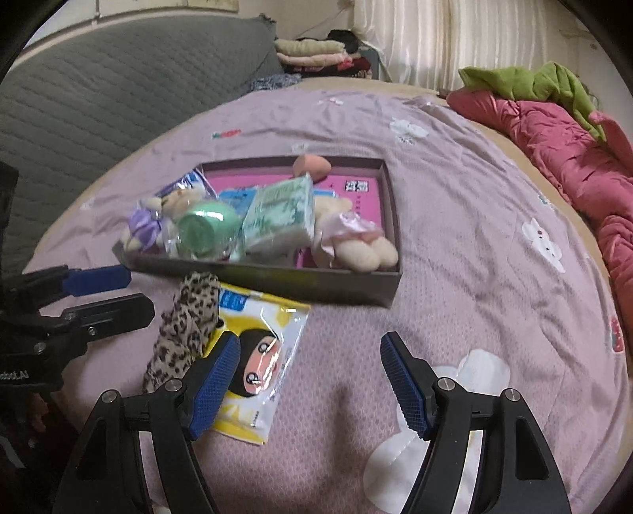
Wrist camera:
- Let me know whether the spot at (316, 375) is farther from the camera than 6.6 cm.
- Yes
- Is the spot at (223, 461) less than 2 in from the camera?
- No
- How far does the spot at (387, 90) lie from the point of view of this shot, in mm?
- 897 mm
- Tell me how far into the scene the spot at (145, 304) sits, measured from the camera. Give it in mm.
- 106 mm
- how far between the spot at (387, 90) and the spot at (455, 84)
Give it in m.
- 1.727 m
